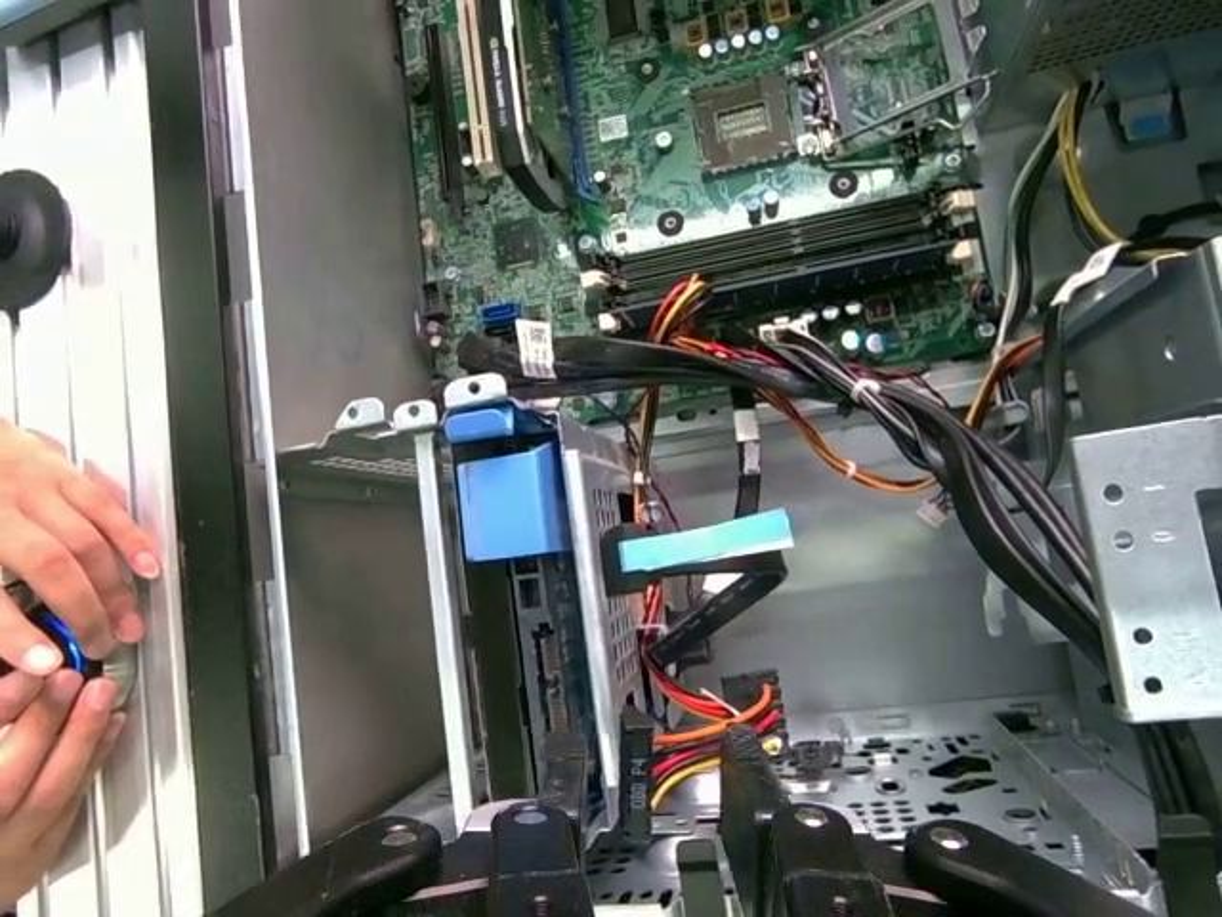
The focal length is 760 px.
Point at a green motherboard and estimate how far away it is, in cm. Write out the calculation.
Position in the image: (711, 134)
Edge pixels: (416, 188), (968, 176)
Apparent size = √((968 - 416)² + (188 - 176)²) = 552 px
Actual size ≈ 24.7 cm
Distance = focal length · actual size / apparent size = 760 · 24.7 / 552 = 34.0 cm
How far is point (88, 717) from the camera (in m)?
0.37
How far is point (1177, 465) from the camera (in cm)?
15.6
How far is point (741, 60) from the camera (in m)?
0.33
